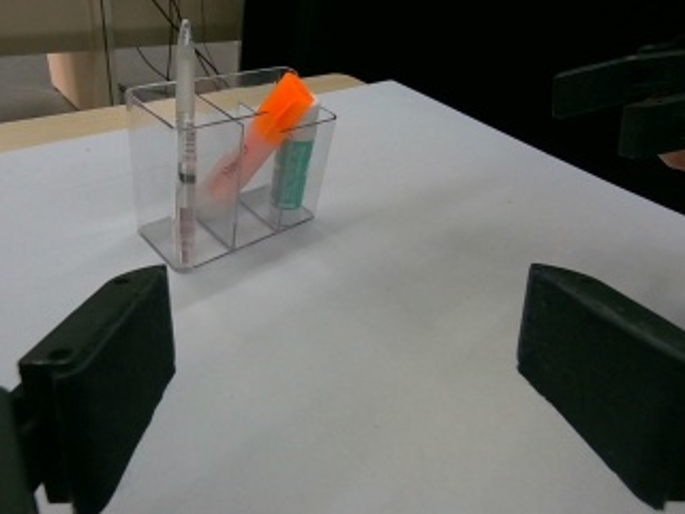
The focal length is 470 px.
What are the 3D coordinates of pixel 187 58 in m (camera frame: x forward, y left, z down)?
(0.274, 0.094, -0.120)

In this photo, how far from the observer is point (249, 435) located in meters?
0.225

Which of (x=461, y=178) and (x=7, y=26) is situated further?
(x=7, y=26)

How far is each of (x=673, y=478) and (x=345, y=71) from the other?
58.73 inches

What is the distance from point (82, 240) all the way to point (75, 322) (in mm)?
271

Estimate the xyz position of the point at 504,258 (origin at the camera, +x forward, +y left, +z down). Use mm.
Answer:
(390, -132, 1)

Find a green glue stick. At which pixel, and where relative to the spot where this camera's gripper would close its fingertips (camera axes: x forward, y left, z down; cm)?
(296, 161), offset (20.2, 3.3, -7.3)

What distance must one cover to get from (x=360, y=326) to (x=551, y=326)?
0.211 metres

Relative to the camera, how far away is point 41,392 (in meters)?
0.060

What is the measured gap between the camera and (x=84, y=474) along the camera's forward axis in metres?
0.064

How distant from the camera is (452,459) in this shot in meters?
0.239

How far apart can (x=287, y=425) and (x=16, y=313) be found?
6.52 inches

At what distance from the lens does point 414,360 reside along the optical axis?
28.5cm

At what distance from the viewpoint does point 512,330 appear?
0.323 meters

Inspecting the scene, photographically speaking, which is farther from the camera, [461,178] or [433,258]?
[461,178]

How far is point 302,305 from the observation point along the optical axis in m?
0.301

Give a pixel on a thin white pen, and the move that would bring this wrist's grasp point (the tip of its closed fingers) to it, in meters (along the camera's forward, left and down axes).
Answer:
(185, 129), offset (0.121, 0.083, -0.073)

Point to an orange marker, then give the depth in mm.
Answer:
(260, 127), 272 mm

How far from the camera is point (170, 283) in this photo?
292 millimetres

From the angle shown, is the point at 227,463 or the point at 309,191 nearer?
the point at 227,463
